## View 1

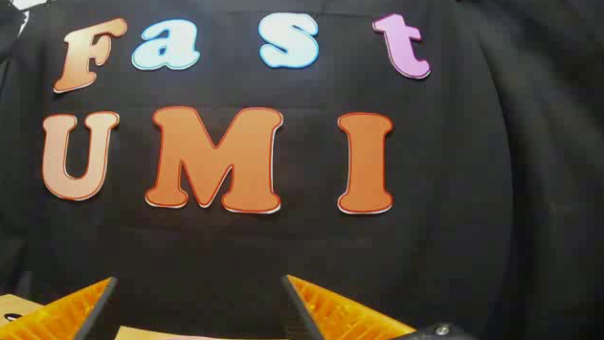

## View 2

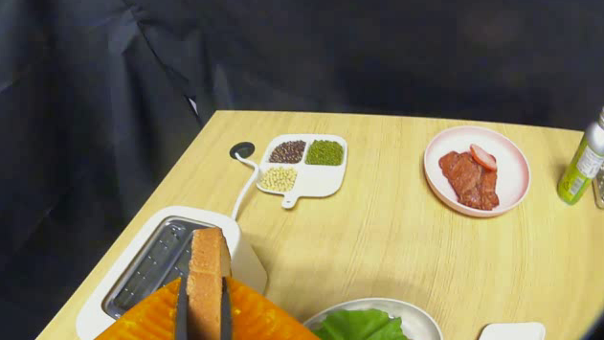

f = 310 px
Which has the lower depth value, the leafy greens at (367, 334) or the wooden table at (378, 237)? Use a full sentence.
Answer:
In the depth comparison of the leafy greens at (367, 334) and the wooden table at (378, 237), the closer one is the leafy greens.
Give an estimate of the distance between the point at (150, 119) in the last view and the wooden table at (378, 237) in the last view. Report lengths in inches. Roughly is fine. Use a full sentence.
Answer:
The real-world distance between the point at (150, 119) in the last view and the wooden table at (378, 237) in the last view is approximately 33in.
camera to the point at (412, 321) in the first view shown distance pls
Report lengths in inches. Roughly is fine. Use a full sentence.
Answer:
The camera depth at the point at (412, 321) in the first view shown is 32in.
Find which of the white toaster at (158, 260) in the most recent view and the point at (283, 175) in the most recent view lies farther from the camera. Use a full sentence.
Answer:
Of the white toaster at (158, 260) in the most recent view and the point at (283, 175) in the most recent view, the camera is farther from the point at (283, 175) in the most recent view.
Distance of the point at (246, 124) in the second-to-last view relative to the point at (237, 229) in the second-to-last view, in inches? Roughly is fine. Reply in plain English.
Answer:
Straight-line distance, the point at (237, 229) in the second-to-last view to the point at (246, 124) in the second-to-last view: 13in.
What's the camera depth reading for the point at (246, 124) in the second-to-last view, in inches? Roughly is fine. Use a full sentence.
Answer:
Seen from the camera, the point at (246, 124) in the second-to-last view lies at a depth of 34in.
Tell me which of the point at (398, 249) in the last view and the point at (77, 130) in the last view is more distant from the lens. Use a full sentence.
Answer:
Of the point at (398, 249) in the last view and the point at (77, 130) in the last view, the one with the larger depth is the point at (77, 130) in the last view.
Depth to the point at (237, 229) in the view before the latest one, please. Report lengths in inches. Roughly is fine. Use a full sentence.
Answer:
The camera depth at the point at (237, 229) in the view before the latest one is 32in.
